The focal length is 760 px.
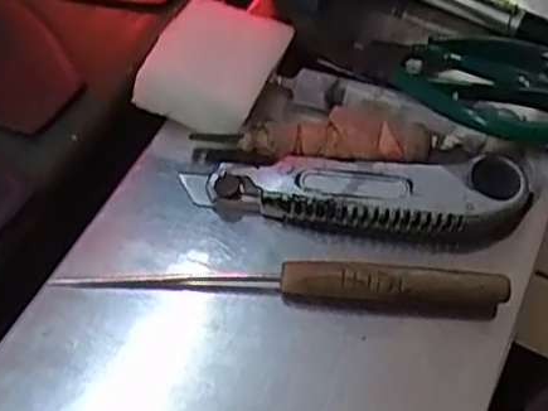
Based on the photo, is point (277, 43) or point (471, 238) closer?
point (471, 238)

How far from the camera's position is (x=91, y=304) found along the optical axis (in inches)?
13.50

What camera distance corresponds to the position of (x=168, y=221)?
0.37m

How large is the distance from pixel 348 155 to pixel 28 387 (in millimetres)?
178

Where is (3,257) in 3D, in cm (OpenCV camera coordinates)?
(-13.1, 2.5, 37.2)

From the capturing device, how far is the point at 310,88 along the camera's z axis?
1.308 ft

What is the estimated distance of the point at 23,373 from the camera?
12.65 inches

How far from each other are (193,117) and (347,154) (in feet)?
0.28

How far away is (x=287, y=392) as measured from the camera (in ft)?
1.05

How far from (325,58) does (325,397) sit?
0.20 m

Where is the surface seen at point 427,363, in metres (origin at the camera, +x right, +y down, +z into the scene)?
(0.069, 0.071, 0.341)

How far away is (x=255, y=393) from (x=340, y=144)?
12.7 cm

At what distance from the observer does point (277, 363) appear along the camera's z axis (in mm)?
327

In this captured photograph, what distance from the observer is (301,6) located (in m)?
0.46

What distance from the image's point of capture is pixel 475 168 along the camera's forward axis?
14.55 inches

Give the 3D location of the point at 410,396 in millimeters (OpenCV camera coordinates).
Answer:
(59, 83, 330)

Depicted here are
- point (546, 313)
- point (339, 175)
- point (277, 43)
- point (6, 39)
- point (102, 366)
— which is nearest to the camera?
point (102, 366)

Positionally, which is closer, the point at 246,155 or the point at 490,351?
the point at 490,351

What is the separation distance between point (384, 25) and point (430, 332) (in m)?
0.24

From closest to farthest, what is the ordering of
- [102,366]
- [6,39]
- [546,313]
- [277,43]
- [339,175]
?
[102,366], [339,175], [277,43], [6,39], [546,313]

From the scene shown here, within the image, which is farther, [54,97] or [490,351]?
[54,97]

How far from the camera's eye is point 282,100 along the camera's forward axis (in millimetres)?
404

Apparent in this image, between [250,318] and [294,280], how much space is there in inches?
1.02
